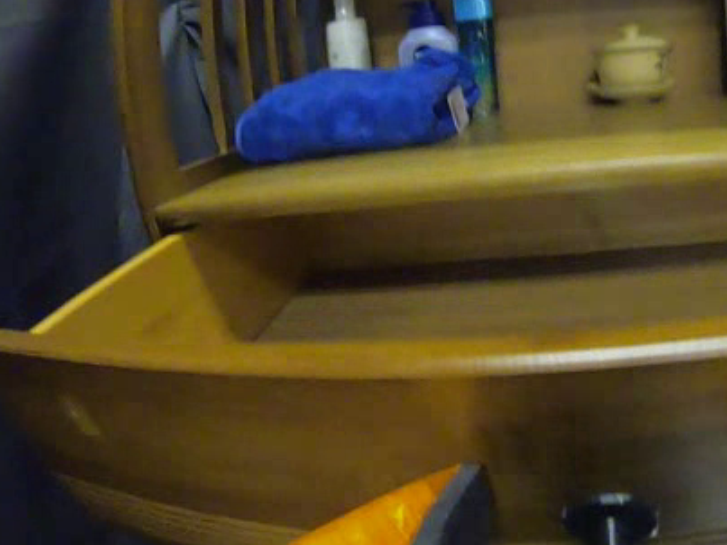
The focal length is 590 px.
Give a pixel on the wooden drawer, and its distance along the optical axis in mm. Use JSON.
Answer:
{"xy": [607, 396], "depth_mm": 136}

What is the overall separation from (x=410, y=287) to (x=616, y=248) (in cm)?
17.2

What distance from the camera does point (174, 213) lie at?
1.279ft

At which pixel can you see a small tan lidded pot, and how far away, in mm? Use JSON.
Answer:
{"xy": [632, 64], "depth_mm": 474}

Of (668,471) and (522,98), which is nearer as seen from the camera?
(668,471)

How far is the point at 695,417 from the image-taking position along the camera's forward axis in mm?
131

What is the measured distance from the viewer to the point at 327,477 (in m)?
0.183

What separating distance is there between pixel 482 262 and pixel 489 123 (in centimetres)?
14.6

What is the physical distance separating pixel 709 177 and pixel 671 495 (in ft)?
0.671

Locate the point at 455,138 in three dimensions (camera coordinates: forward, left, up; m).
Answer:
(0.449, -0.068, 0.120)

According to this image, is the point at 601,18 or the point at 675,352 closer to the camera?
the point at 675,352

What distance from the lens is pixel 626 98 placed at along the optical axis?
49.7cm

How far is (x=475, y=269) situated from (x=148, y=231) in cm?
25.8

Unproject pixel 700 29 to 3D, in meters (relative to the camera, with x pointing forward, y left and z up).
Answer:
(0.516, -0.345, 0.311)

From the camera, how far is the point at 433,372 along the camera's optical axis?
0.150 m

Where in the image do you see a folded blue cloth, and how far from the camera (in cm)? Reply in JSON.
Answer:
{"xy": [350, 109], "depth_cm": 43.2}

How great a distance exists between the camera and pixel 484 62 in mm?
562

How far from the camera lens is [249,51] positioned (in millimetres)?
492

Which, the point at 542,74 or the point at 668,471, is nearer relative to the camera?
the point at 668,471

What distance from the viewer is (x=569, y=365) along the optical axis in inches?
5.34

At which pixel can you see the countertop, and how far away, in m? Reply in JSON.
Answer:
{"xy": [607, 154], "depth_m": 0.304}
